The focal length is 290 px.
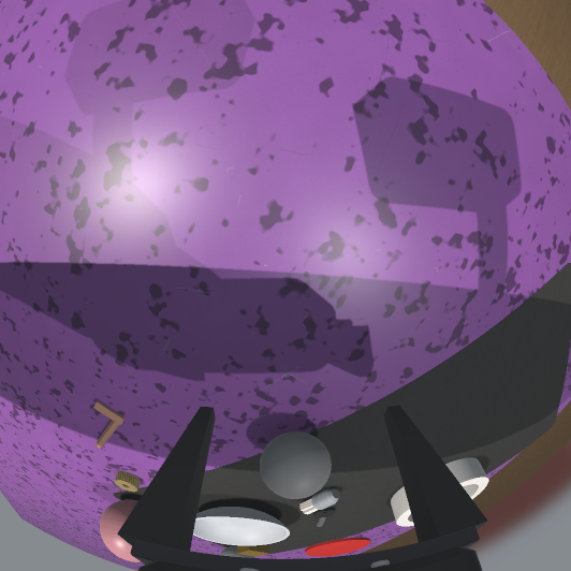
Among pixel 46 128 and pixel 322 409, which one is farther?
pixel 322 409

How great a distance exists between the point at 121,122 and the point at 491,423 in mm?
303

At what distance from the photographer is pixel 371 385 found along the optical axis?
0.470 ft

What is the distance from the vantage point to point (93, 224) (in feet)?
0.332

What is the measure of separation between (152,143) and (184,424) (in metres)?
0.147

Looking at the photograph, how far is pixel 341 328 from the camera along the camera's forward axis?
0.127 meters

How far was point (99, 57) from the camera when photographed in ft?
0.238

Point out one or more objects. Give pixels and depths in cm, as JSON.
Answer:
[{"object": "gear", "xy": [127, 481], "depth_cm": 16.9}, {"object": "hex key", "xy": [112, 425], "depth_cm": 14.4}, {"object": "ball", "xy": [295, 465], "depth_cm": 12.3}, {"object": "plug", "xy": [320, 501], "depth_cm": 18.1}, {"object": "coaster", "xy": [337, 546], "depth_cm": 27.0}, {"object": "bowl", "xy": [238, 527], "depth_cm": 21.6}]

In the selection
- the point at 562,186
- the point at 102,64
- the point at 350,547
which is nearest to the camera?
the point at 102,64

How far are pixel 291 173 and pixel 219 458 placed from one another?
17.5cm

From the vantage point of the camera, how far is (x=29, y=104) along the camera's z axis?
0.074m

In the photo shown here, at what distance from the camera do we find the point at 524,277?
0.123m

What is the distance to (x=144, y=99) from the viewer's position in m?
0.083

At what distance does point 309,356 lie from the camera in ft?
0.435

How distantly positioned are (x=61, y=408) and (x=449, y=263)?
25.0 cm

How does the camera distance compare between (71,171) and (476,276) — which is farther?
(476,276)

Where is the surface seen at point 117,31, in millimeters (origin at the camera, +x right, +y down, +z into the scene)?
(-65, -101, 69)

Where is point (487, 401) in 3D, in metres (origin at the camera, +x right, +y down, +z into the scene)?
(0.147, 0.084, 0.162)
